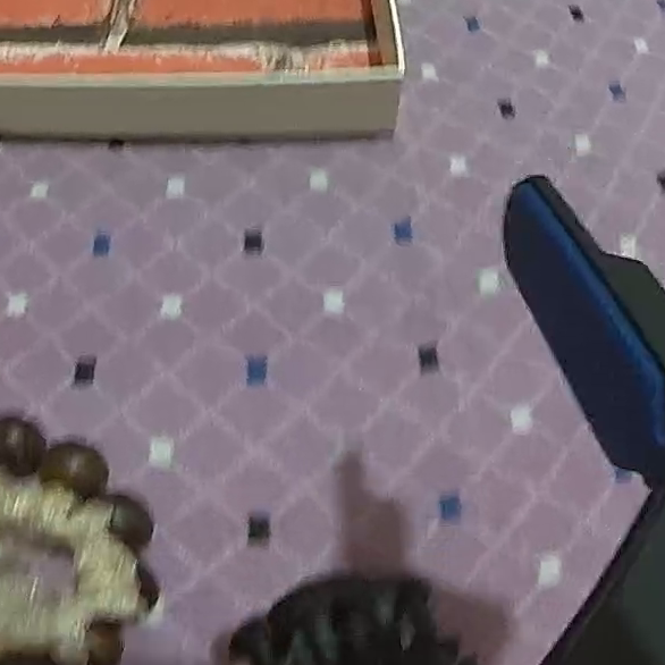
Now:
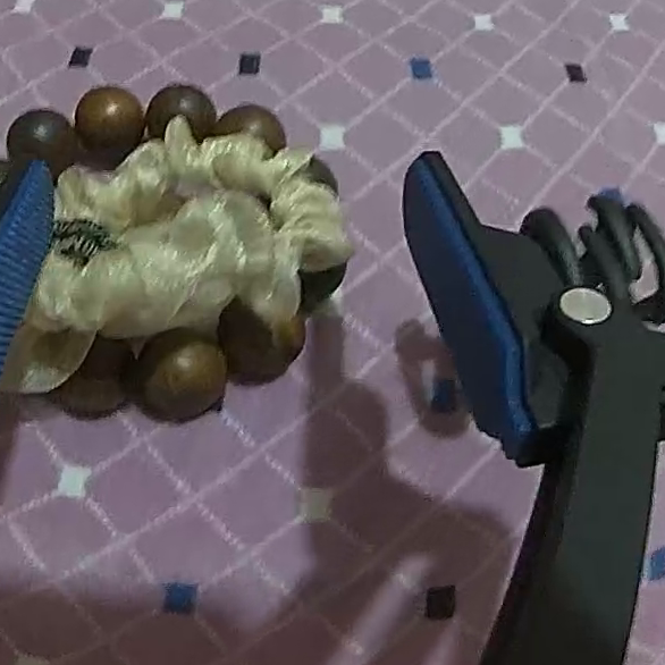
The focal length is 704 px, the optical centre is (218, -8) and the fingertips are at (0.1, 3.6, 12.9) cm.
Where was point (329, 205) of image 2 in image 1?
[124, 567]
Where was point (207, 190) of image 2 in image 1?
[20, 540]
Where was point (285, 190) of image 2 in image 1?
[87, 548]
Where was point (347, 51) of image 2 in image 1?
[183, 351]
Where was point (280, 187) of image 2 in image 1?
[84, 545]
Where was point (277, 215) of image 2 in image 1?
[78, 573]
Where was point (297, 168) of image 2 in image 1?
[100, 526]
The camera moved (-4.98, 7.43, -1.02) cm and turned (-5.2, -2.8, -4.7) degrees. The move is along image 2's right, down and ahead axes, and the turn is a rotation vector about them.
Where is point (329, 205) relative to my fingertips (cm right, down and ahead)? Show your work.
Match in image 1: (124, 567)
Lens distortion: too large to triangulate
Depth ≈ 14.2 cm
Right of the camera ≈ 2.3 cm
Down from the camera ≈ 4.5 cm
From the fingertips = (right, down, depth) − fingertips = (2.3, 4.5, 14.2) − (0.1, 3.6, 12.9) = (2.2, 0.9, 1.3) cm
If I closed now, would that point be between the fingertips? maybe
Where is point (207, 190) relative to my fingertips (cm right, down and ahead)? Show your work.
Match in image 1: (20, 540)
Lens distortion: too large to triangulate
Depth ≈ 15.2 cm
Right of the camera = (x − centre x) × depth ÷ focal length = (207 − 218) × 15.2 ÷ 704 = -0.2 cm
Down from the camera = (y − centre y) × depth ÷ focal length = (190 − (-8)) × 15.2 ÷ 704 = 4.3 cm
From the fingertips = (right, down, depth) − fingertips = (-0.2, 4.3, 15.2) − (0.1, 3.6, 12.9) = (-0.3, 0.7, 2.3) cm
If I closed now, would that point be between the fingertips? no
